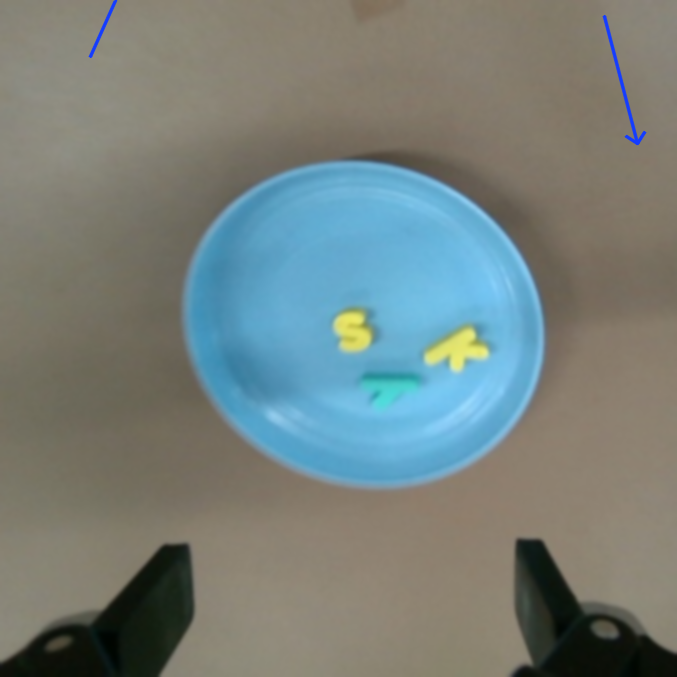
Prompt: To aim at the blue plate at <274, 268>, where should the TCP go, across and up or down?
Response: 2.1 inches to the left, 3.6 inches up

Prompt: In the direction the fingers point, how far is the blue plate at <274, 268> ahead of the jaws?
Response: about 5.7 inches

